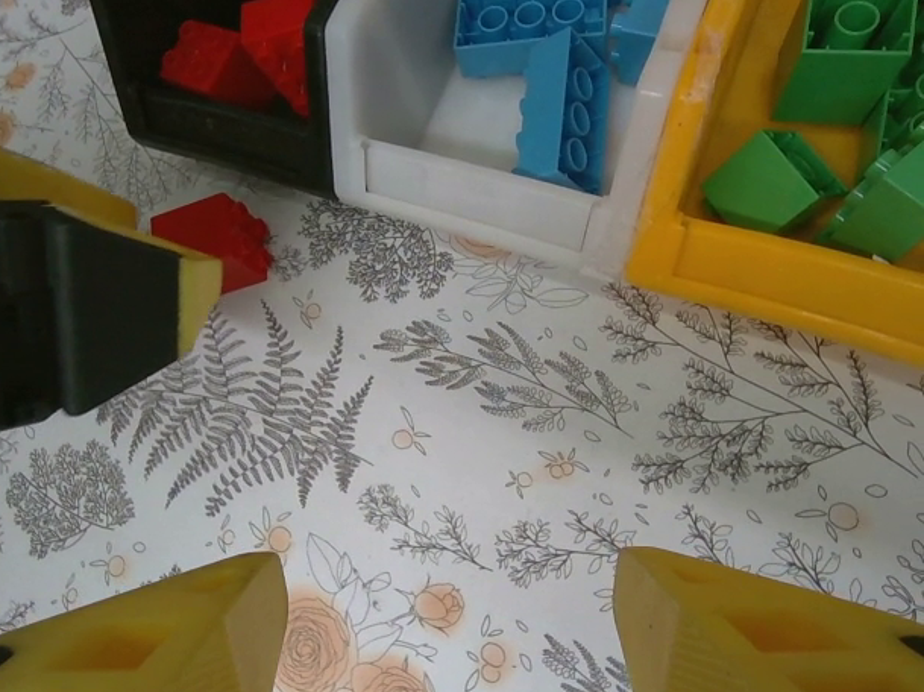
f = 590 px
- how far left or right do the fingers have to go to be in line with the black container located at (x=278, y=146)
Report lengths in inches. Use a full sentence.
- Relative to the jaws, the side-to-side position of the black container located at (x=278, y=146) is 2.7 inches left.
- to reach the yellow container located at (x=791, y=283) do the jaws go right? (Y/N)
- Y
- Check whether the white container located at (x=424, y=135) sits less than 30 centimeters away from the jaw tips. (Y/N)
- Y
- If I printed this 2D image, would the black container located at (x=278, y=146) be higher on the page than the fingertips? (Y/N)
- Y.
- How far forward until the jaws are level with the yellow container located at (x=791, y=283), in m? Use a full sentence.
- The forward offset of the yellow container located at (x=791, y=283) from the gripper's fingertips along the gripper's axis is 0.104 meters.
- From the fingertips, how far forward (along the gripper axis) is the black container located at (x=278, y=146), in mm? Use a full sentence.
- To be level with the black container located at (x=278, y=146), the gripper must still advance 192 millimeters.
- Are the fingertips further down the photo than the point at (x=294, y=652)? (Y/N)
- N.
